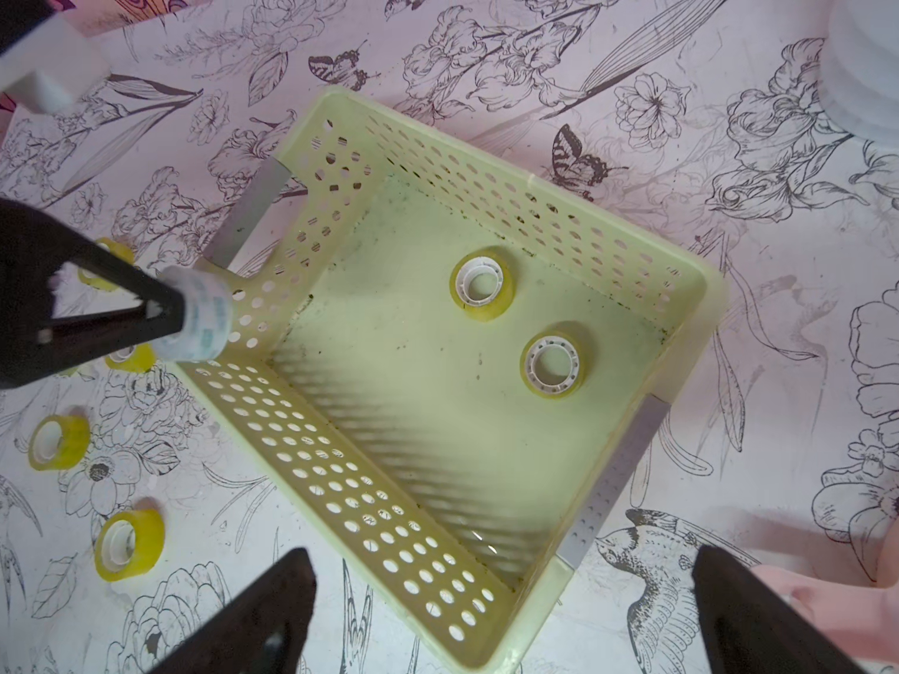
Input: Question for the scene: gripper goes 20 centimeters ahead in its facing direction — is the tape at pixel <132, 536> still beyond it?
Output: No
Input: Question for the scene: gripper goes 7.5 centimeters ahead in its facing direction — is the pale yellow-green storage box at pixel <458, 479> still beyond it?
Output: Yes
Input: Question for the scene: gripper goes 60 centimeters ahead in its facing direction — is the yellow roll at pixel <478, 263> still beyond it?
Output: No
Input: How much left-right adjustment before the fingers are lined up with the tape at pixel <132, 536> (centimetres)?
Output: left by 31.7
Input: Where's the pale yellow-green storage box relative to the claw, left or right?
Output: left
Input: Is the target, the yellow roll at pixel <478, 263>, left or right of where the fingers are?
Output: left
